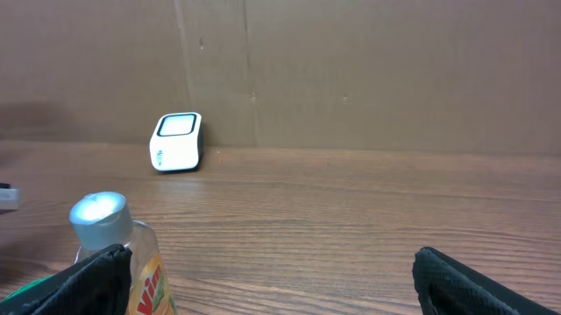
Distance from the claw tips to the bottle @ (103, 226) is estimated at 0.128 meters.
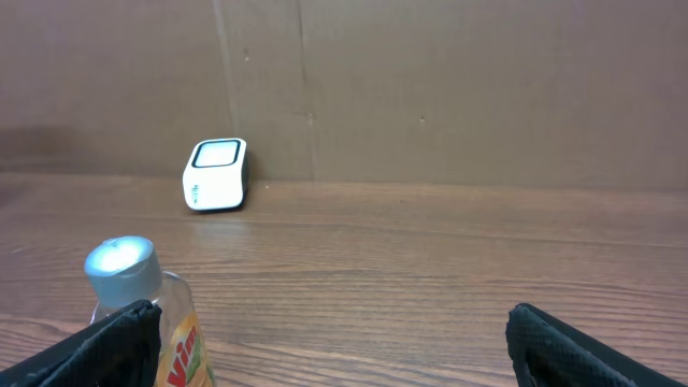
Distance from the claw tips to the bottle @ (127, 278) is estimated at 0.128 meters.
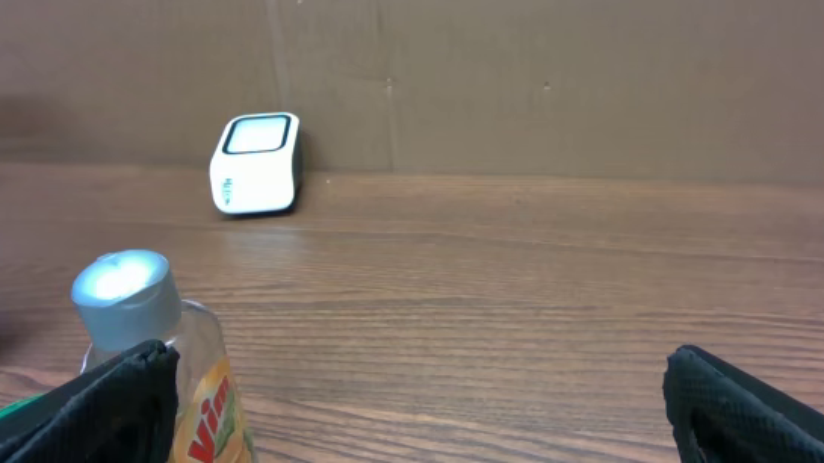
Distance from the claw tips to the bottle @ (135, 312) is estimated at 0.125 meters.
